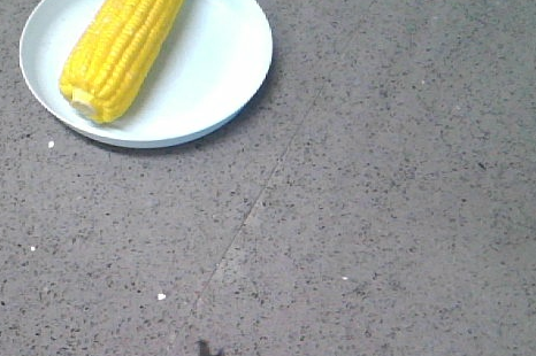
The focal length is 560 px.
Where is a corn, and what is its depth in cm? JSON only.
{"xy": [108, 64], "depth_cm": 37.0}
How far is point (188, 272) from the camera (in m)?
0.350
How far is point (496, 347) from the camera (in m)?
0.329
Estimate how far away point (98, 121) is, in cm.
39.0
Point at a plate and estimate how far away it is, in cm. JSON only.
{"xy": [211, 67], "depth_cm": 42.8}
